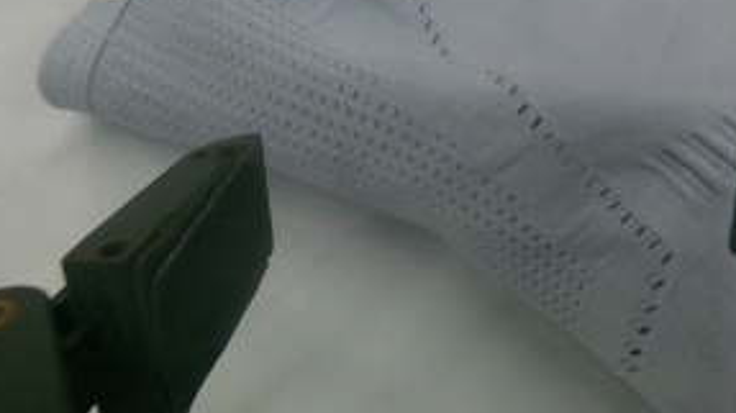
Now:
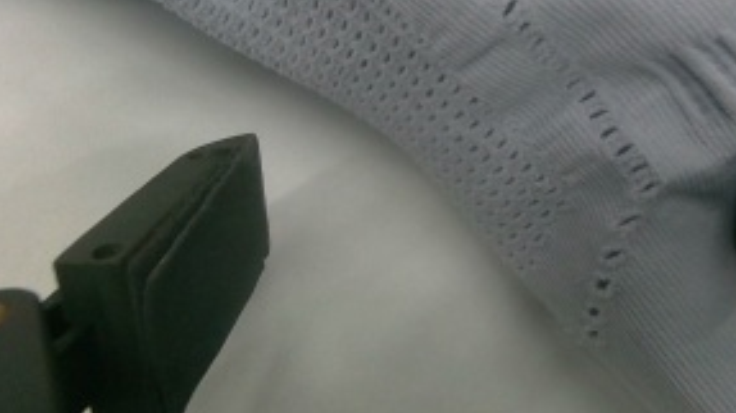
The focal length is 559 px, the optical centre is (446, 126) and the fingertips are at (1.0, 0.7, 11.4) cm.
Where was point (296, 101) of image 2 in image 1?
[348, 215]
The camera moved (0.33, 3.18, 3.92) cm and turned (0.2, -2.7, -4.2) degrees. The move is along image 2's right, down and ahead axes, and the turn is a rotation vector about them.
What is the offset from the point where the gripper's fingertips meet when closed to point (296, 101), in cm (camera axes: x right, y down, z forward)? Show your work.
Match in image 1: (348, 215)
Lens distortion: small
Without the rotation = (348, 215) rotated by (-0.2, 2.7, 4.2) degrees = (369, 210)
Shift in y = 210 − 101 = 109 px
Pixels from centre = 210 − 126 = 84 px
Depth = (focal length × move down − pixels from centre × move ahead) / shift = (559 × 3.18 − 84 × 3.92) / 109 = (1777.62 − 329.28) / 109 = 1448.34 / 109 = 13.3 cm
Right of the camera = (x − centre x) × depth / focal length = (296 − 446) × 13.3 / 559 = -3.6 cm
Down from the camera = (y − centre y) × depth / focal length = (101 − 126) × 13.3 / 559 = -0.6 cm
Offset = (right, down, depth) − fingertips = (-3.6, -0.6, 13.3) − (1.0, 0.7, 11.4) = (-4.6, -1.3, 1.9) cm
Would closing now pinch that exact spot? no
